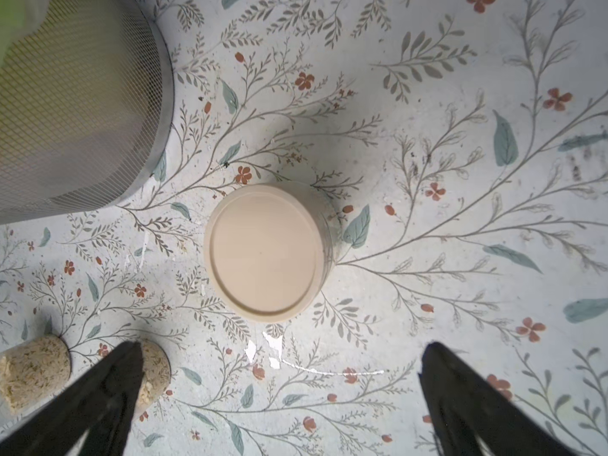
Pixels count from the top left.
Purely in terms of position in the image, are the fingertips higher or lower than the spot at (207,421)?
higher
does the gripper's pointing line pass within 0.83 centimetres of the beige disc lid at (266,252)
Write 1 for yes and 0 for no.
0
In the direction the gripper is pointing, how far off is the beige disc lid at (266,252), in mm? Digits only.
77
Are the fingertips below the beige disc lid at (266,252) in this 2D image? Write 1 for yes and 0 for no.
1
